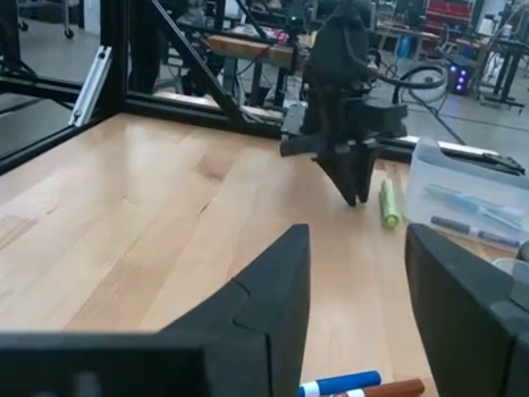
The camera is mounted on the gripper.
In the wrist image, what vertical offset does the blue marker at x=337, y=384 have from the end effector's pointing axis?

Looks like 18.1 centimeters down.

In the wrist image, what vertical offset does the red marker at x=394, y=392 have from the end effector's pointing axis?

Looks like 19.3 centimeters down.

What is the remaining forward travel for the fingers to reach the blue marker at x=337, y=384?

Approx. 13.2 centimeters.

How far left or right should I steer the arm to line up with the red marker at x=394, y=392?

About 4.8 centimeters right.

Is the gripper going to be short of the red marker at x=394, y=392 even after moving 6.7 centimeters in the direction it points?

Yes.

